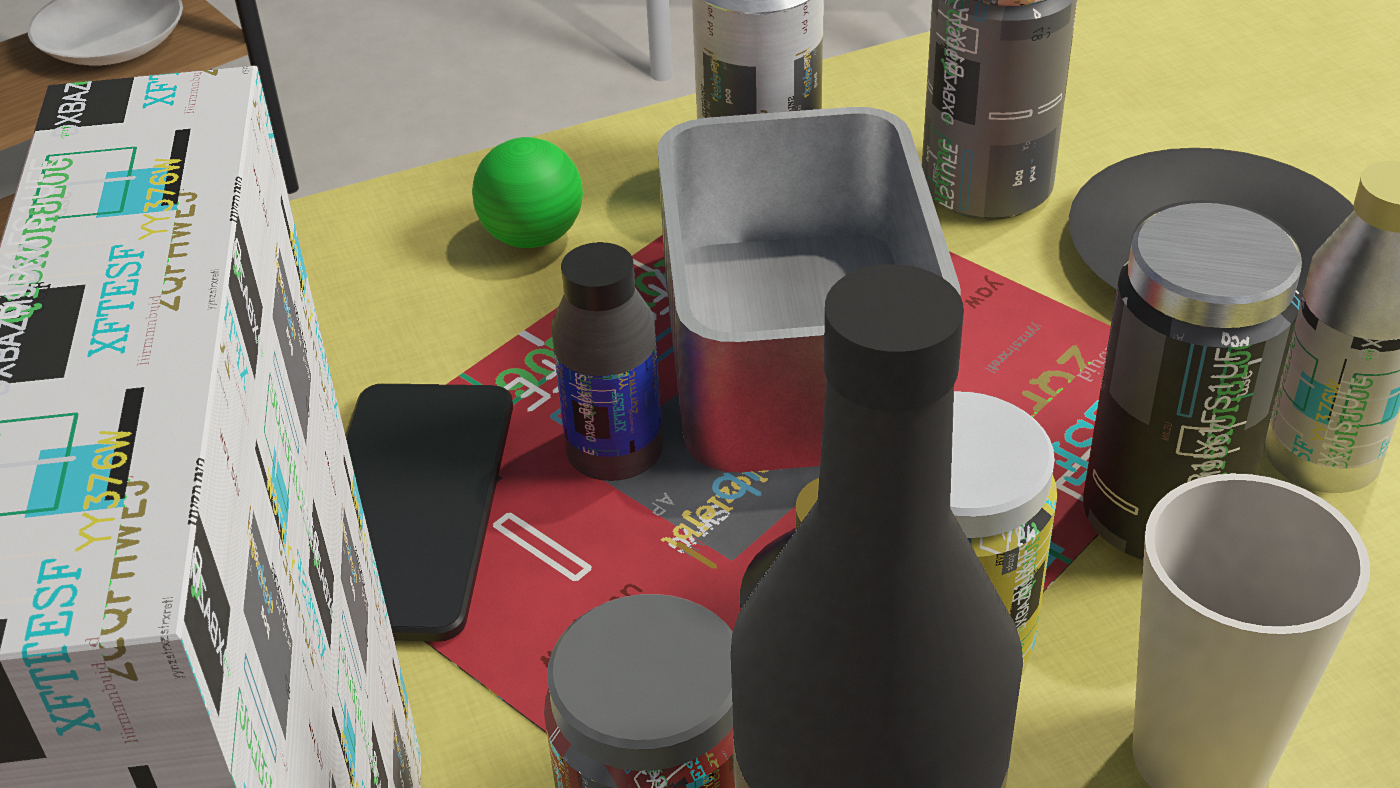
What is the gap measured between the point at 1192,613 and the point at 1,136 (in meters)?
1.530

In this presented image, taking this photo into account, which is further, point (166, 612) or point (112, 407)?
point (112, 407)

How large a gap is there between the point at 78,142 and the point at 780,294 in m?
0.465

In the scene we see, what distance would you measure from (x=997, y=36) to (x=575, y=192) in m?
0.222

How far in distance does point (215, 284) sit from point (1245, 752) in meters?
0.393

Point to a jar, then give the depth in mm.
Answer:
(642,697), 531 mm

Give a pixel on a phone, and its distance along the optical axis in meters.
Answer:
(428, 495), 0.744 meters

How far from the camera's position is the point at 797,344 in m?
0.712

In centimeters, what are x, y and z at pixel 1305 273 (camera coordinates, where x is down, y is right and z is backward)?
(-5.9, 29.9, -84.3)

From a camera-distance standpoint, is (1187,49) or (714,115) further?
(1187,49)

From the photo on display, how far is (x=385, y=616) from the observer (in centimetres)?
59.1

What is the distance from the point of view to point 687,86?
7.073ft

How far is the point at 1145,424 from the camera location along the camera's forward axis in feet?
2.168

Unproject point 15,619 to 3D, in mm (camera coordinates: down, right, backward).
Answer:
(41, -124, -309)

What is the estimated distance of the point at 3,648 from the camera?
304mm

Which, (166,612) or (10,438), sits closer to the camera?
(166,612)

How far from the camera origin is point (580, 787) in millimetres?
541

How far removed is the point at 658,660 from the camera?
1.778 feet

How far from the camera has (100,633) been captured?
30.6 centimetres
